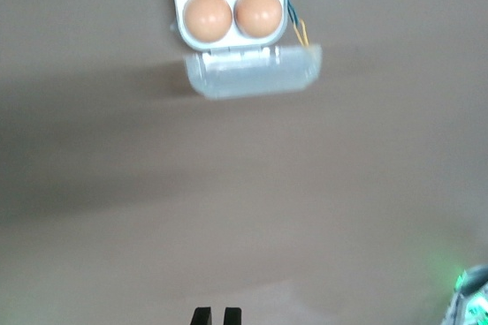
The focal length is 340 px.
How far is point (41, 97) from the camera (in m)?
0.341
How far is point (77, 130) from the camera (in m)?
0.364
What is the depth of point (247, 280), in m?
0.526
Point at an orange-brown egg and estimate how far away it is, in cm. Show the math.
Pixel: (207, 11)
Opposite edges: (190, 34), (224, 0)
Size in pixels = sqrt((224 - 190)**2 + (34 - 0)**2) = 48 px
True size ~ 4.0 cm
Distance from the camera = focal length * true size / size in pixels = 340 * 4.0 / 48 = 28.3 cm
